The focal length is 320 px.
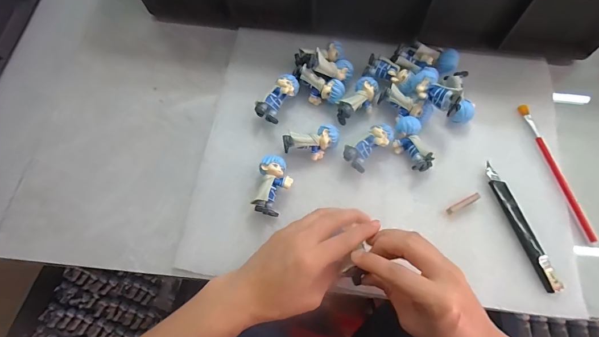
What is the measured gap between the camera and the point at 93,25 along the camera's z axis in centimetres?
44.9

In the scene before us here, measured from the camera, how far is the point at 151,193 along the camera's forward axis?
358 millimetres

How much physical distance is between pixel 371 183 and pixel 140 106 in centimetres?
29.0

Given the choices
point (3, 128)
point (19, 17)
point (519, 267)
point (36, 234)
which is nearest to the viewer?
point (519, 267)

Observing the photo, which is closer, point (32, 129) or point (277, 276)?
point (277, 276)

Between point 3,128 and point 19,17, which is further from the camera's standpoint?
point 19,17

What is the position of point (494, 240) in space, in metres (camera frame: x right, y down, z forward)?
(0.205, 0.076, 0.322)

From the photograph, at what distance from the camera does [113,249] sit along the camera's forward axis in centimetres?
33.3

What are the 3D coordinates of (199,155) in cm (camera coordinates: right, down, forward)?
(-11.0, -1.5, 36.5)

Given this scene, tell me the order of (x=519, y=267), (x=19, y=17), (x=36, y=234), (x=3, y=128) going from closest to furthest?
(x=519, y=267)
(x=36, y=234)
(x=3, y=128)
(x=19, y=17)

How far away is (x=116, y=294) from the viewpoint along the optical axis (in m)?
1.001

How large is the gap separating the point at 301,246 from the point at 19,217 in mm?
310

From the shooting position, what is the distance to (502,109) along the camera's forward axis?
0.376 meters

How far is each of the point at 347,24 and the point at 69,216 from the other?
1.276 ft

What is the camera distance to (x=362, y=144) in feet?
1.117

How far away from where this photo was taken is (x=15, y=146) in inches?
15.25

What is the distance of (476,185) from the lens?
341mm

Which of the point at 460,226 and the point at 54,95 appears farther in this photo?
the point at 54,95

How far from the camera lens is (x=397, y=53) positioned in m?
0.386

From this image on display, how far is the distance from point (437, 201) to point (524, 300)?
125mm

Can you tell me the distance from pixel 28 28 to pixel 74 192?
250 mm

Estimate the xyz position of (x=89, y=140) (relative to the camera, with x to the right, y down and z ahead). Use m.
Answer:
(-0.240, -0.032, 0.386)

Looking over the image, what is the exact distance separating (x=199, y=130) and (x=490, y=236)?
0.340 m
